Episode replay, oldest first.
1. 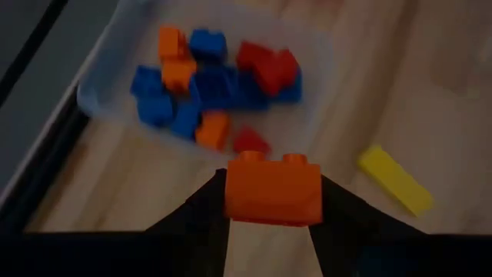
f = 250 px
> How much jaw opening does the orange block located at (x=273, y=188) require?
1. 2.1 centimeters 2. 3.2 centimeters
1
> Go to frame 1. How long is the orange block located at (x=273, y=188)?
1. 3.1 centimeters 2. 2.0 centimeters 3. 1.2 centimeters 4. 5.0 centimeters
1
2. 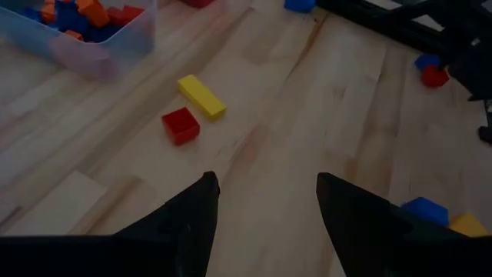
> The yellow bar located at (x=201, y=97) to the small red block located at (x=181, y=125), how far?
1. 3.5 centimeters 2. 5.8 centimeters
2
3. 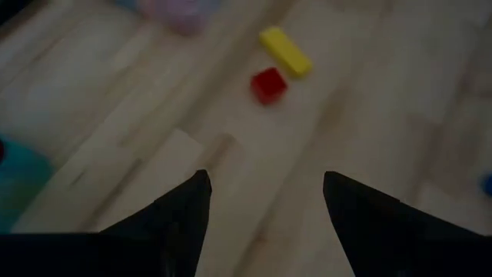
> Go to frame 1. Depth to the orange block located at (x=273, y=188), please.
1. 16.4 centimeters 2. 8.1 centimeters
2
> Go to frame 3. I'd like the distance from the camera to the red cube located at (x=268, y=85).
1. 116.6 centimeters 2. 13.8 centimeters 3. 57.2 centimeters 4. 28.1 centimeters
4
